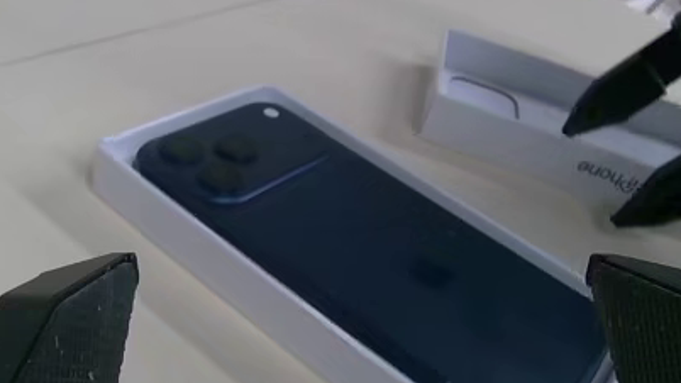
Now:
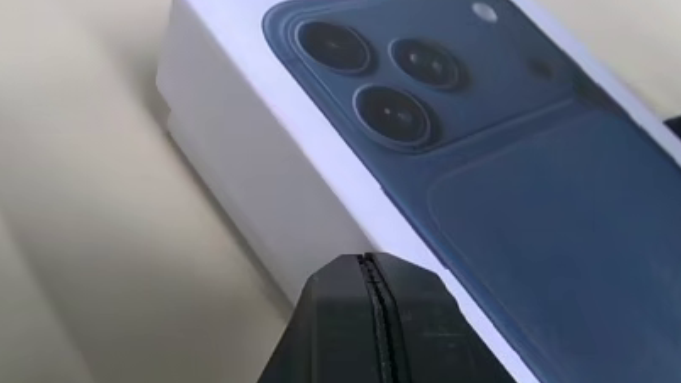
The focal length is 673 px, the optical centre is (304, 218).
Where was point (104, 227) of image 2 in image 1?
[64, 255]
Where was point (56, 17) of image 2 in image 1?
[7, 141]
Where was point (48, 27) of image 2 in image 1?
[4, 149]
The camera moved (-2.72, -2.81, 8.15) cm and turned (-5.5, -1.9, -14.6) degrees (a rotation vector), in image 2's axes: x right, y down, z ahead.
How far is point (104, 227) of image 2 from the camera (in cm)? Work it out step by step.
Match in image 1: (64, 255)
Lens distortion: small
Without the rotation = (64, 255) rotated by (5.5, 1.9, 14.6) degrees = (94, 133)
Parallax in y = 133 - 227 = -94 px
Pixels from centre = 133 - 218 = -85 px
Depth = (focal length * move down - pixels from centre * move ahead) / parallax = (673 * (-2.81) - (-85) * 8.15) / (-94) = (-1891.13 - (-692.75)) / (-94) = -1198.38 / (-94) = 12.7 cm
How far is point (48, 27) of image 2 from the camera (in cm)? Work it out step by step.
Match in image 1: (4, 149)
Lens distortion: small
Without the rotation = (4, 149) rotated by (5.5, 1.9, 14.6) degrees = (60, 13)
Parallax in y = 13 - 27 = -14 px
Pixels from centre = 13 - 218 = -205 px
Depth = (focal length * move down - pixels from centre * move ahead) / parallax = (673 * (-2.81) - (-205) * 8.15) / (-14) = (-1891.13 - (-1670.75)) / (-14) = -220.38 / (-14) = 15.7 cm
